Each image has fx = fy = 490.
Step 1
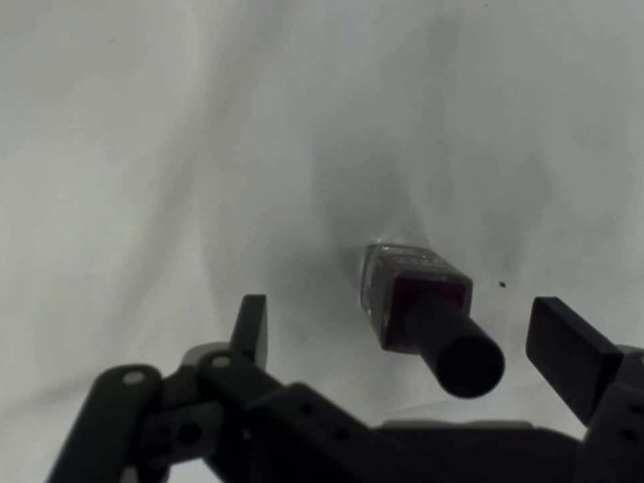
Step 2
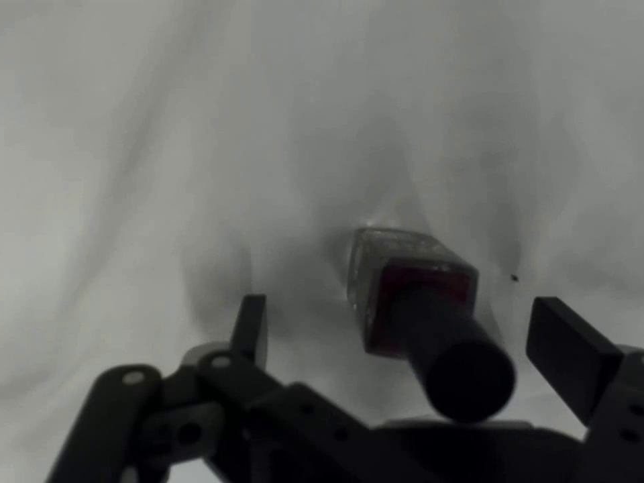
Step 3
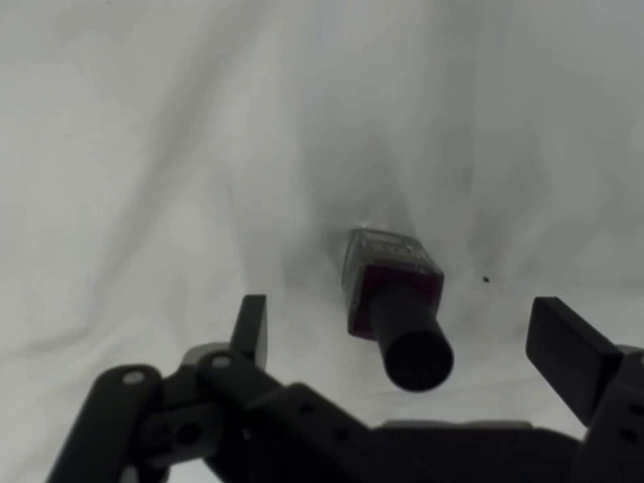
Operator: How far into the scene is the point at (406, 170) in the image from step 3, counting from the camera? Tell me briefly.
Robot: The camera is 190 millimeters from the point at (406, 170) in the image from step 3.
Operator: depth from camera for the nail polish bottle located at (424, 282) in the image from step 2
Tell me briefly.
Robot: Looks like 127 millimeters.
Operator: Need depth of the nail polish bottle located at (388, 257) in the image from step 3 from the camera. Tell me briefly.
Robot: Approximately 159 millimeters.
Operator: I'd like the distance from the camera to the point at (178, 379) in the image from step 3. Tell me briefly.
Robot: Looks like 115 millimeters.
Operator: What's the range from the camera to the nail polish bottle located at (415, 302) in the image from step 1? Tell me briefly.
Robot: 152 millimeters or so.
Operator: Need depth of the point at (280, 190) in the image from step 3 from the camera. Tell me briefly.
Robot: I'd estimate 192 millimeters.
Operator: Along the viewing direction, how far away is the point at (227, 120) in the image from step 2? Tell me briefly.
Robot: Around 157 millimeters.
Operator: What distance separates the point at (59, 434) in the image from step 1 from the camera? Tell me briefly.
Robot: About 204 millimeters.
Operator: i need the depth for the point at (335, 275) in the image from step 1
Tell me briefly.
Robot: It's roughly 198 millimeters from the lens.
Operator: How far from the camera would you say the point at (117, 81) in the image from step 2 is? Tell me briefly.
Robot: Depth: 153 millimeters.
